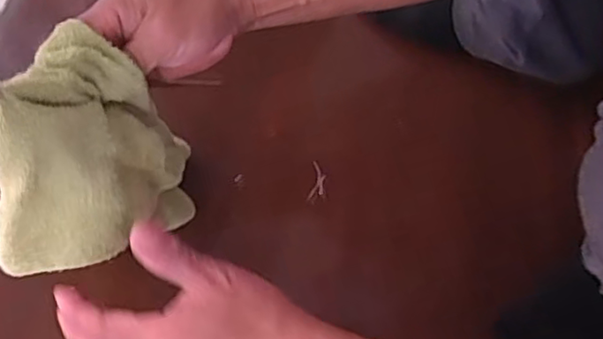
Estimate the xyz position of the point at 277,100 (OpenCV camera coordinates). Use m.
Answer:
(-0.024, -0.066, 0.614)

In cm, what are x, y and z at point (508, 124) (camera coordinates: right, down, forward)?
(18.0, -4.1, 62.3)

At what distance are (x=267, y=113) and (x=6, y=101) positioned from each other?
0.364 metres

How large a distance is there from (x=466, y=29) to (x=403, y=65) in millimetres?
60

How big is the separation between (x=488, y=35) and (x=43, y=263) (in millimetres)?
418

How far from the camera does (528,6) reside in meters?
0.564

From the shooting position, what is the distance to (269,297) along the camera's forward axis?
1.099 ft

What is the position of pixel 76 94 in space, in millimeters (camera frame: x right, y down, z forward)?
(-114, -38, 315)

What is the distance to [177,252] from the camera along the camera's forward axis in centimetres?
32.9

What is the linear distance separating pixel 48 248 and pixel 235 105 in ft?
0.917

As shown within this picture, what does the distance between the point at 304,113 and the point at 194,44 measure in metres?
0.268

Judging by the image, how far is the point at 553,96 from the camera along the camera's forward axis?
614mm

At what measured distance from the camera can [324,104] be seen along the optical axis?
622 millimetres

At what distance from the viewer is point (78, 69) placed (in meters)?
0.320

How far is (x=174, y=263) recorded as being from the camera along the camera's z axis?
1.074ft

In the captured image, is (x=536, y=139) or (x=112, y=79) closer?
(x=112, y=79)

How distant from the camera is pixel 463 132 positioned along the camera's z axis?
2.065ft

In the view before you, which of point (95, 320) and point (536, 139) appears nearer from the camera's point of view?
point (95, 320)

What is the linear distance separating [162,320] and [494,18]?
392 mm

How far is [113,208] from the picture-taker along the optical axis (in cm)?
35.9
